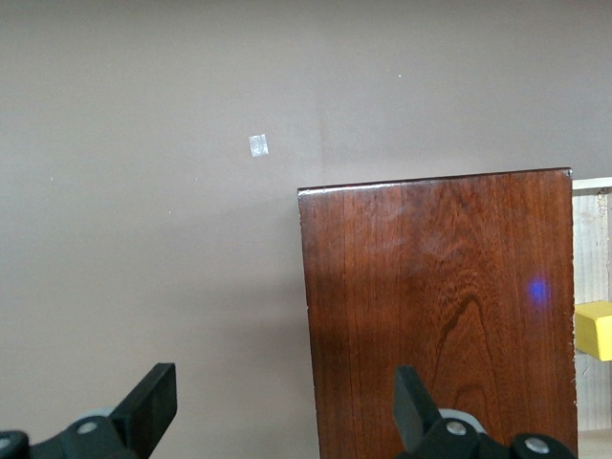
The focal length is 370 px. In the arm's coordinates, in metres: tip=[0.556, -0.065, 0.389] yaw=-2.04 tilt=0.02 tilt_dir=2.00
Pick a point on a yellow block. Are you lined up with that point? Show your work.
Yellow block: at (594, 316)
Where the gripper would land: (301, 278)
Error right in the image ~ 0.321 m
Error up in the image ~ -0.060 m
Image right, in the arm's axes = (cos(yaw), sin(yaw)) = (cos(-2.04), sin(-2.04)) = (-0.452, -0.892)
Image up, in the arm's axes = (-sin(yaw), cos(yaw)) = (0.892, -0.452)
Move = error right * image right + error up * image up = 0.321 * (-0.452, -0.892) + (-0.060) * (0.892, -0.452) = (-0.199, -0.259) m
Goal = tip + move = (0.556, -0.065) + (-0.199, -0.259) = (0.357, -0.324) m
Distance to move = sqrt((-0.199)**2 + (-0.259)**2) = 0.327 m
Lined up (within 0.02 m)? 0.327 >= 0.02, so no
